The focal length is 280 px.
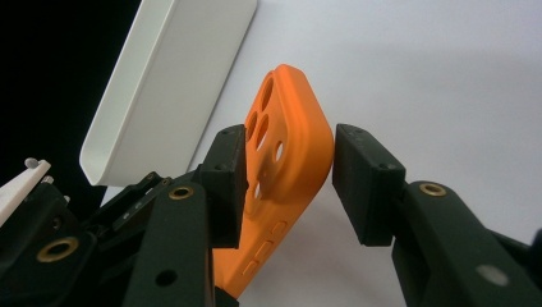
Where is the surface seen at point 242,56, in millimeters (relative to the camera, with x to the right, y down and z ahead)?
(-35, -118, 339)

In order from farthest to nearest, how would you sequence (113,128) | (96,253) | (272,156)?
(113,128) → (272,156) → (96,253)

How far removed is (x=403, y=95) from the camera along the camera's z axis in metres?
0.196

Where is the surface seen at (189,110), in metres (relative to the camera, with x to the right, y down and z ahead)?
(-0.093, -0.049, 0.321)

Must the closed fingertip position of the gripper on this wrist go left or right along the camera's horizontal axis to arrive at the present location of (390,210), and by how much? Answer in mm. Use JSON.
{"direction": "right", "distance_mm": 25}

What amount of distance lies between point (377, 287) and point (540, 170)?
0.108 meters

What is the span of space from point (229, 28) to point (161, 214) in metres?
0.299

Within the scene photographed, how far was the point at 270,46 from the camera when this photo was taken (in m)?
0.309

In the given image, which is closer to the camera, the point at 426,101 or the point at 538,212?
the point at 538,212

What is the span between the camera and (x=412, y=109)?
0.189 m

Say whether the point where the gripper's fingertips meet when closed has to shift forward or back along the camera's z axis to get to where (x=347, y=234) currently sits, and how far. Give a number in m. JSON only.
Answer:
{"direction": "forward", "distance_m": 0.084}

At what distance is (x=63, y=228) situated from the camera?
174 mm

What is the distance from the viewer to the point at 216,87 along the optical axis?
0.336 meters

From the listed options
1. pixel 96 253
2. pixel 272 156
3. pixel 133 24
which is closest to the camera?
pixel 96 253

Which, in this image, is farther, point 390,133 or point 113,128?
point 113,128

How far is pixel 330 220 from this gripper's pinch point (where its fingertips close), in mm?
111

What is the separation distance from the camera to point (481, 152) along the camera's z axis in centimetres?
15.7

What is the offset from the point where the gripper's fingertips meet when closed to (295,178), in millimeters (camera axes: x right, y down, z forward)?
(0, 2, -18)

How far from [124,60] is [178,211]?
0.347m

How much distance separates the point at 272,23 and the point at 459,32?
0.635 ft

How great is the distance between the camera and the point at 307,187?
0.098 metres

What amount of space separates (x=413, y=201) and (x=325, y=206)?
14.6 centimetres

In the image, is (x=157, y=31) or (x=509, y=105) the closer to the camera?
(x=509, y=105)

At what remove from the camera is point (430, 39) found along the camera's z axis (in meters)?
0.194

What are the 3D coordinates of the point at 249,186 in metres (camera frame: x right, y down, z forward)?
(-0.010, 0.016, 0.132)

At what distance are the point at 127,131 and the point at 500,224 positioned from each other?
0.305m

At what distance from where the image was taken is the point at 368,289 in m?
0.177
